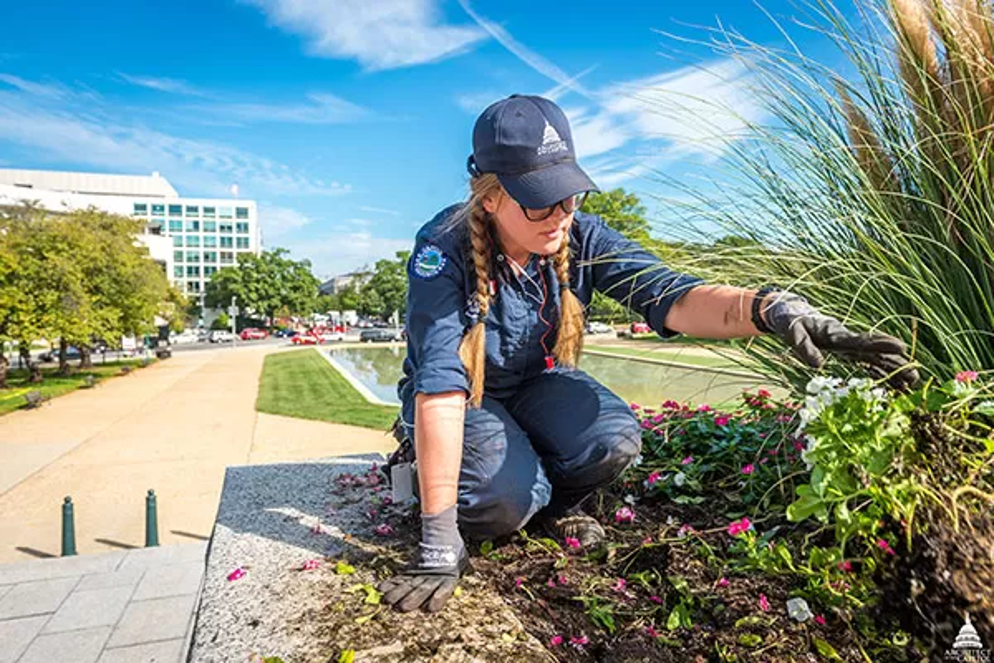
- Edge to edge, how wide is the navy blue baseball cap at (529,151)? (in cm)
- 16.0 cm
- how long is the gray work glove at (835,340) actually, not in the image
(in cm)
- 25.0 cm
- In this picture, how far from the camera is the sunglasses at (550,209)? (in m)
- 1.372 m
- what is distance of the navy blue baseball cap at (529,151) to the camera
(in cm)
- 134.4 cm
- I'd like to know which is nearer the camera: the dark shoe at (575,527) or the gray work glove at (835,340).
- the gray work glove
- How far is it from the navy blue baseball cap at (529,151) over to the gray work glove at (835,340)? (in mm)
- 574 mm
